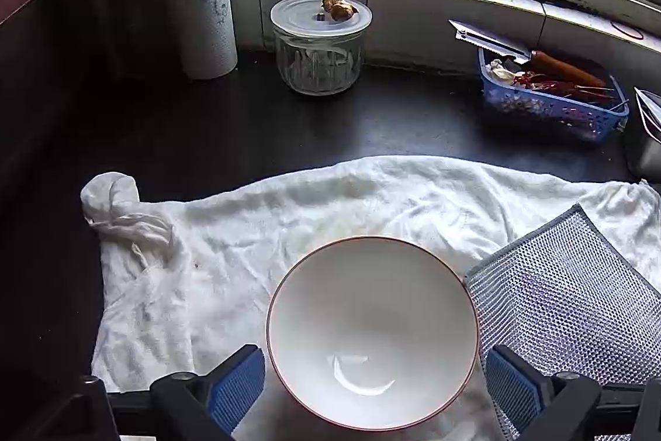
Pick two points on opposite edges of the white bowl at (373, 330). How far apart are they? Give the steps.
True size ≈ 11.6 cm
Edges: (266, 333), (478, 333)
Apparent size = 478 - 266 = 212 px
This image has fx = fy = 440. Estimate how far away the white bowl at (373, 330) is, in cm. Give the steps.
Distance from the camera = focal length · true size / apparent size = 440 · 11.6 / 212 = 24.1 cm
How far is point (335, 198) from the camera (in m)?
0.36
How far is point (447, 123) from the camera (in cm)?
43.7
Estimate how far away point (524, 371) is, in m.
0.11
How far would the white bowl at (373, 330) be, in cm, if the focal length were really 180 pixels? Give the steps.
Distance from the camera = focal length · true size / apparent size = 180 · 11.6 / 212 = 9.8 cm
